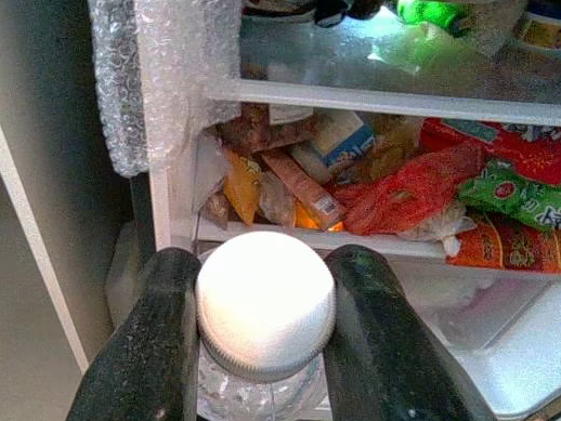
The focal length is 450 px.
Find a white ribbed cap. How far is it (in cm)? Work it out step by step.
Pixel: (263, 288)
Endpoints: (265, 232), (265, 381)
Size in pixels = 381 - 232 = 149 px
Real size ~ 3.0 cm
Depth = focal length * real size / size in pixels = 450 * 3.0 / 149 = 9.1 cm
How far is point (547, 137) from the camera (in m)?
0.566
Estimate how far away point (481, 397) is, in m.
0.062
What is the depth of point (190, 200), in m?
0.558
